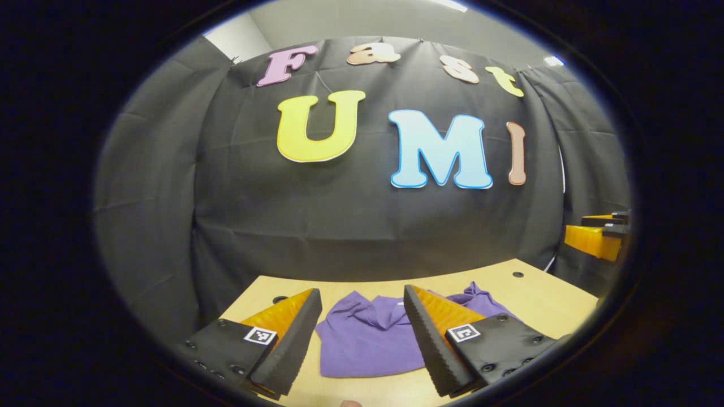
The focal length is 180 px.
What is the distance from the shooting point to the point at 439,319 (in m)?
0.077

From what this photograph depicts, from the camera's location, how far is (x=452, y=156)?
0.543 meters

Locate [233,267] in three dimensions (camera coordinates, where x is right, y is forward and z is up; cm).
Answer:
(-61.8, 66.3, -32.5)

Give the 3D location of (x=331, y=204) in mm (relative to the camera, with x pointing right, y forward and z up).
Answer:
(-102, 605, 12)

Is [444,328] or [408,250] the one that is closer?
[444,328]

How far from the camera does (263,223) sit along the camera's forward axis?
0.621 meters

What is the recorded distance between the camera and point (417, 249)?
23.85 inches

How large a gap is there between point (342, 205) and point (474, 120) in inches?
24.79

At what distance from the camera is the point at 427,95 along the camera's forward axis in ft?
1.779

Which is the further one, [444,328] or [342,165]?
[342,165]

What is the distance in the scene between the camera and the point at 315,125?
1.985ft

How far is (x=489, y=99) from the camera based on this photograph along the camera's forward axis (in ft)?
1.614

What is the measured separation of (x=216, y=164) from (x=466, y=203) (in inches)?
42.02

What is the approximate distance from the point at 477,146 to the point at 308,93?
70.9 cm

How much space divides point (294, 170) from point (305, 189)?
0.286 ft

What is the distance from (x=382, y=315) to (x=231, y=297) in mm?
893

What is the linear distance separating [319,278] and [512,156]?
97.9 centimetres

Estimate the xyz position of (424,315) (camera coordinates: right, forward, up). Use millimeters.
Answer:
(37, 85, -73)

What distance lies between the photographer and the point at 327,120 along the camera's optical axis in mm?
600

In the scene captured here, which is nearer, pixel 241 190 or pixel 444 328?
pixel 444 328

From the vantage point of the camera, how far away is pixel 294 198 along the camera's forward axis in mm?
607
